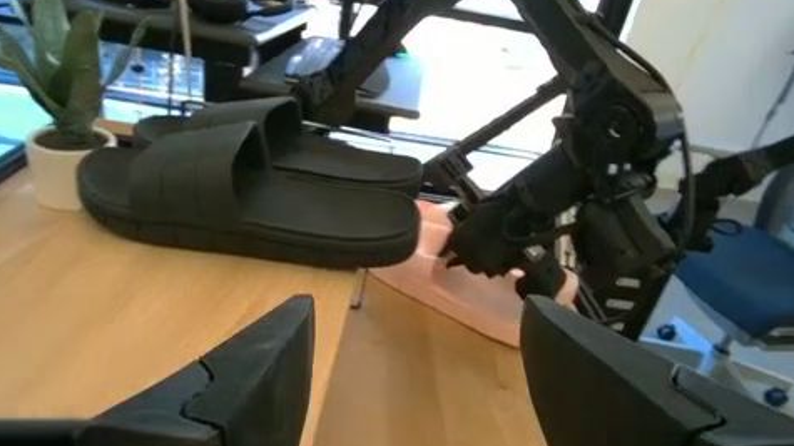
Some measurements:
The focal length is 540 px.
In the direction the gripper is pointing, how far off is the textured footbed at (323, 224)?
23.6 cm.
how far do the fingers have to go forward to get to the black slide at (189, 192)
22.4 cm.
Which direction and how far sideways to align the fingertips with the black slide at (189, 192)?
12.2 cm left.
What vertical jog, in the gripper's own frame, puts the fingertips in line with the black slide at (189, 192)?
3.6 cm down.
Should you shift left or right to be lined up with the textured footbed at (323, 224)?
Left.
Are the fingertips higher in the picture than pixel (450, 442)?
Yes.
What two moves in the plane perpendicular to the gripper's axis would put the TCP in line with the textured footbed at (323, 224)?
4.2 cm left; 6.1 cm down.
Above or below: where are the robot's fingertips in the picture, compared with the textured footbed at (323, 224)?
Below.
